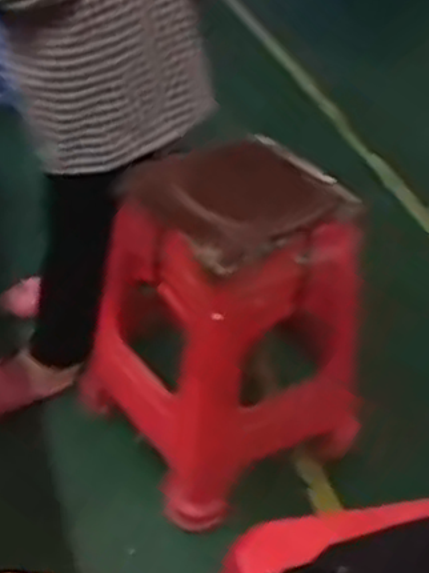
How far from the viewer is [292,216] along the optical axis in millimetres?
1292

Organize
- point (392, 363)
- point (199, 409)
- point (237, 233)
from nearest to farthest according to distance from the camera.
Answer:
point (237, 233), point (199, 409), point (392, 363)

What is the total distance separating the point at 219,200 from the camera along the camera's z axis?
1.263 meters

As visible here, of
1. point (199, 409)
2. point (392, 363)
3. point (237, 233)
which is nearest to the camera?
point (237, 233)

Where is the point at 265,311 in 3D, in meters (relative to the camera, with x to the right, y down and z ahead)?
(0.077, 0.037, 1.336)

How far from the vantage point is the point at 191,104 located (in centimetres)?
134.6

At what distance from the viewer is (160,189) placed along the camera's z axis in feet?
4.262

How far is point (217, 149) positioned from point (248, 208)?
0.125m

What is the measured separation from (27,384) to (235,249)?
1.702 ft

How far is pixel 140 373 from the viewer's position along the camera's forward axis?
4.763ft

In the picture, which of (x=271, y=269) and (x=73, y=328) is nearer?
(x=271, y=269)

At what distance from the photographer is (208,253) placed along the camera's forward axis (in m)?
1.236

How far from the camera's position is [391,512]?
0.904 m

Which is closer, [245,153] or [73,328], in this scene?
[245,153]

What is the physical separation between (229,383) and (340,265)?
0.251 m

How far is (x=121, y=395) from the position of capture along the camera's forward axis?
152.3 centimetres

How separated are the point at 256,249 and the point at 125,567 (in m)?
0.555

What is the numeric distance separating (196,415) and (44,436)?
287 mm

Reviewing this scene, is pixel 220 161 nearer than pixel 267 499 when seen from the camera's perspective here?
Yes

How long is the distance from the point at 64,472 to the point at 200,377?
0.987 feet

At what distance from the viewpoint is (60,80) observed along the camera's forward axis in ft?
4.549

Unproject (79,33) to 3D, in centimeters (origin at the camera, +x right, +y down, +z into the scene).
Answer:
(-20.0, -37.4, 132.1)

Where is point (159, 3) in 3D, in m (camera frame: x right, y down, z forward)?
(-0.080, -0.409, 1.287)
